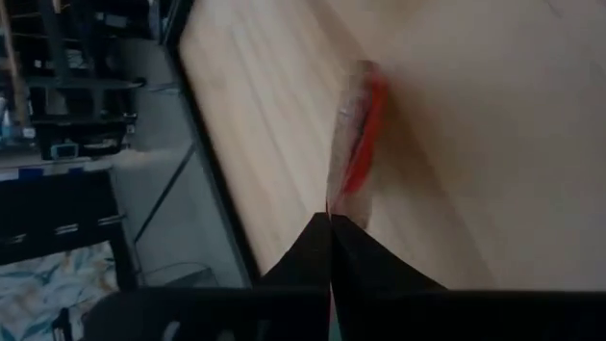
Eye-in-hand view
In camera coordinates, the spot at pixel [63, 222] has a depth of 421.1 cm.
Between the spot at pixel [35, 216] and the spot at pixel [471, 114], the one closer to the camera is the spot at pixel [471, 114].
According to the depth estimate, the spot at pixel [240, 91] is 38.6 cm from the camera.
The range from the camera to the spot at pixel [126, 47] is 364.3 cm.
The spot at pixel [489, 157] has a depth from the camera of 19.0 cm.
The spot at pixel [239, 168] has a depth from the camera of 41.4 cm.
